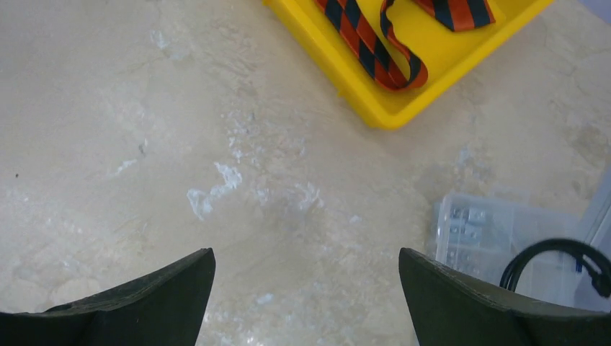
Guess how far point (400,208) is from the lens.
a. 328mm
b. 584mm
c. 1040mm
d. 1852mm
a.
From the camera, how far is point (215,232)?
a. 305mm
b. 625mm
a.
Estimate, in the real 3D scene, the distance from point (75,91) to point (371,78).
a. 195mm
b. 301mm
b.
Tell me the distance from the camera to point (265,266).
a. 307mm
b. 172mm
a.
What's the range from the camera to point (75,91)?
a. 481mm
b. 306mm
b.
